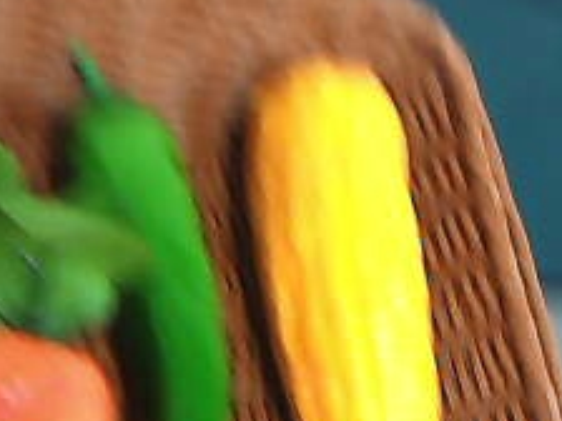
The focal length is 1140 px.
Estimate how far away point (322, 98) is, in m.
0.325
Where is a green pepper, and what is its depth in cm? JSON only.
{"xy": [126, 159], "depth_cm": 30.1}
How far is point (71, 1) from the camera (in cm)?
31.5
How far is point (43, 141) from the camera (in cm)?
33.1
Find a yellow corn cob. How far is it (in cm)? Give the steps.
Location: (332, 201)
Edge pixels: (271, 310), (425, 287)
Size in the image = √((425 − 271)² + (310 − 287)²) = 156 px
Real size ≈ 4.3 cm
Depth = focal length × real size ÷ size in the image = 1140 × 4.3 ÷ 156 = 31.4 cm
